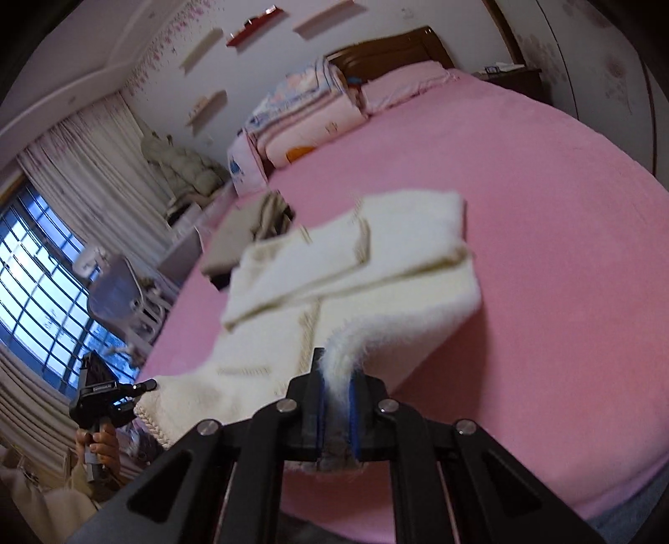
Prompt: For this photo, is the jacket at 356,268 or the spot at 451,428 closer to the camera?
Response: the spot at 451,428

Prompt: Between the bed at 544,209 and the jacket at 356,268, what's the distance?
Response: 329 millimetres

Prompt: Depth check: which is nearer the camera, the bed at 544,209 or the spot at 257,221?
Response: the bed at 544,209

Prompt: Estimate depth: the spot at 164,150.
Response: 1562 millimetres

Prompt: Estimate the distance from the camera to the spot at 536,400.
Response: 166 millimetres

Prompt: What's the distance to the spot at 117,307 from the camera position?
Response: 1178 millimetres

